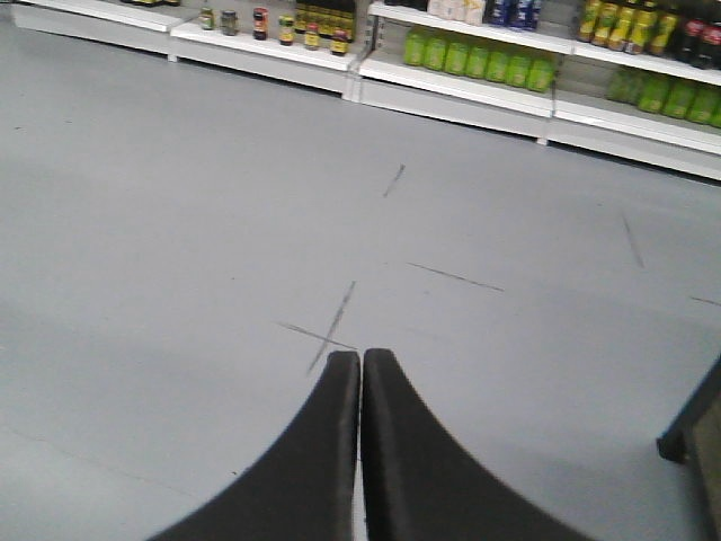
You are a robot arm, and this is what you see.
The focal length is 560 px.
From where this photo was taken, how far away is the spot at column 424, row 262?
172 centimeters
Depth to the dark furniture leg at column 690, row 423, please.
118 centimeters
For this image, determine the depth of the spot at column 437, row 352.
141 centimeters
